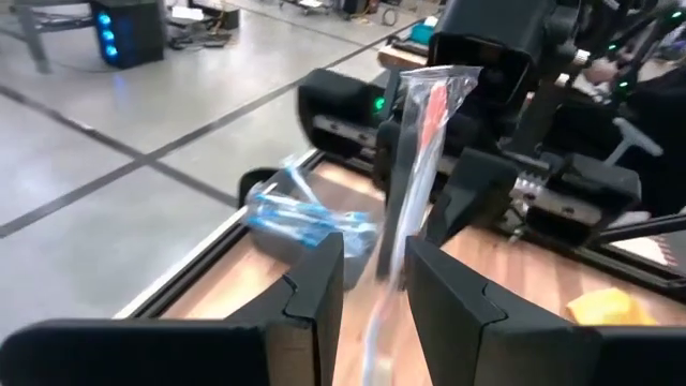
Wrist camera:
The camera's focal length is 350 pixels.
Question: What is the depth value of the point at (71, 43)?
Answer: 3198 mm

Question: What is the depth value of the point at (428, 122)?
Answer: 126 mm

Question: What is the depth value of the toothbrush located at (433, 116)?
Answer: 126 mm

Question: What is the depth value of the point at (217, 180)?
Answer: 2040 mm

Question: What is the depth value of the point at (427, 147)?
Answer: 128 mm

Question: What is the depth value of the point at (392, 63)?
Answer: 1701 mm

